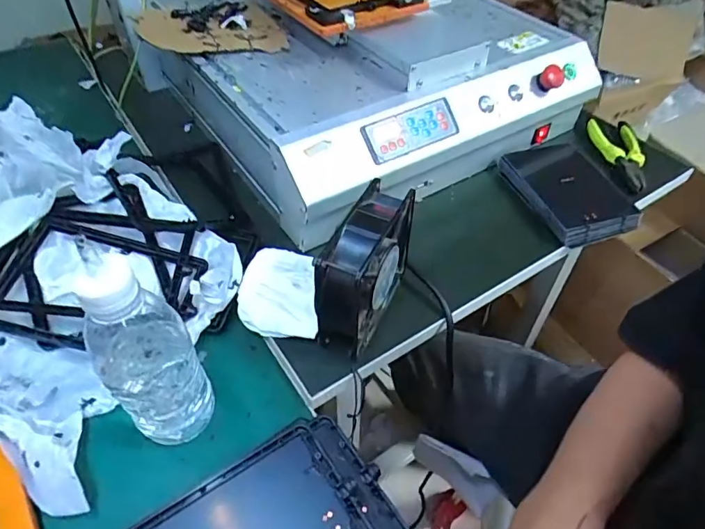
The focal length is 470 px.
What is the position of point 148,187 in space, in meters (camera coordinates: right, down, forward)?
(-0.228, -0.086, 0.535)

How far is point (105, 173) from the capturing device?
0.519m

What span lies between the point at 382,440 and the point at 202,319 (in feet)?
2.538

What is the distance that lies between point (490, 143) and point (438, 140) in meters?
0.090

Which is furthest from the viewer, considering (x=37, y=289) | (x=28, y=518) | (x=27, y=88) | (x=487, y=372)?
(x=27, y=88)

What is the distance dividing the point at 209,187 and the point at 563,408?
50.8cm

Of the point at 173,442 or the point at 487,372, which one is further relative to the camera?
the point at 487,372

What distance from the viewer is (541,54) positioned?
1.898 ft

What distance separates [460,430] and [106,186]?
0.505 meters

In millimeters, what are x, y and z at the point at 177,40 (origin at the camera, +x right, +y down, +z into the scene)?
(-216, -276, 589)

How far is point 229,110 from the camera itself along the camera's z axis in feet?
1.749

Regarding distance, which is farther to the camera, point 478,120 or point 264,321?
point 478,120

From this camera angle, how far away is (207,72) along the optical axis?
22.11 inches

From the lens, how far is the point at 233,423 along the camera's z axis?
1.354 feet

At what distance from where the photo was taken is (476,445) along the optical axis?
0.598m

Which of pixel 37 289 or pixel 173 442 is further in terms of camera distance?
pixel 37 289

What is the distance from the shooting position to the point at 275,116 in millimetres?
491

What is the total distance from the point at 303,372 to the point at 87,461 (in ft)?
0.596

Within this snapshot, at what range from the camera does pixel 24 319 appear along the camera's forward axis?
42.4 centimetres

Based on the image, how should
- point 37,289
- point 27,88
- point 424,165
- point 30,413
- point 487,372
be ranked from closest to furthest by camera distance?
point 30,413, point 37,289, point 424,165, point 487,372, point 27,88

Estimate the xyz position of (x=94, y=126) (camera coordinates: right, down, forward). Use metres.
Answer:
(-0.422, -0.226, 0.787)

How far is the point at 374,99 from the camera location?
507 millimetres
